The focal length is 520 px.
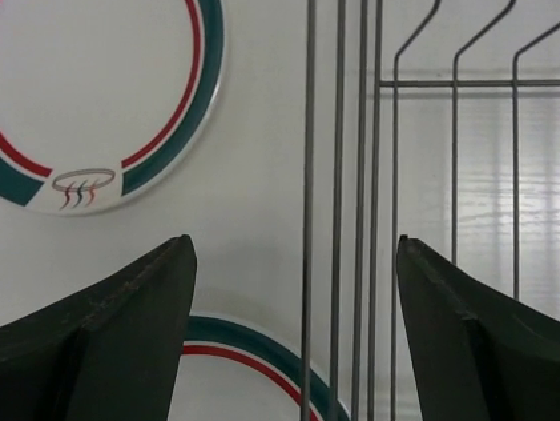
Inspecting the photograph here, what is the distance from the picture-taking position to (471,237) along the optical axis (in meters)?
0.28

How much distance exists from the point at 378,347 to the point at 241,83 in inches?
6.80

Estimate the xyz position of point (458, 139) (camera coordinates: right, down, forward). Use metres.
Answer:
(0.100, -0.040, 0.283)

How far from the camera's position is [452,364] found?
8.5cm

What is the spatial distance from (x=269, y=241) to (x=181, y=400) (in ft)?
0.35

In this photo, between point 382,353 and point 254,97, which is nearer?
point 382,353

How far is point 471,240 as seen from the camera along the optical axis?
28.0 cm

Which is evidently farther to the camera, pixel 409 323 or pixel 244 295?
pixel 244 295

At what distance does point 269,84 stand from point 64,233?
0.521 feet

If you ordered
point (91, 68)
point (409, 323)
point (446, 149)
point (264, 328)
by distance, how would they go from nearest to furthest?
point (409, 323) < point (446, 149) < point (264, 328) < point (91, 68)

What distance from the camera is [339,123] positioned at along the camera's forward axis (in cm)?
29.9

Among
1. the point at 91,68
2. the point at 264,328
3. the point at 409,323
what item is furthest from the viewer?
the point at 91,68

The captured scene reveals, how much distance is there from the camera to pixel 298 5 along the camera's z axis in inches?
12.05

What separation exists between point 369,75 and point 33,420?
264 mm

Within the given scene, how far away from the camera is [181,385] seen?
1.025 ft

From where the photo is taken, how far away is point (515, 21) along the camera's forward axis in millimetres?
278

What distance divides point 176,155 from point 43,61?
0.382 ft

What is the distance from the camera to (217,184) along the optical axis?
314 millimetres

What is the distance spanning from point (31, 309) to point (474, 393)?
326mm

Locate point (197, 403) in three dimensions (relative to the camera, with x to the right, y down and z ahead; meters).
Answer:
(-0.047, 0.111, 0.310)

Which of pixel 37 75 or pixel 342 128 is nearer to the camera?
pixel 342 128

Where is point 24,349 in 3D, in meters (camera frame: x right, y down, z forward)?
(-0.035, 0.019, 0.074)

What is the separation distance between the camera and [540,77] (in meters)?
0.27
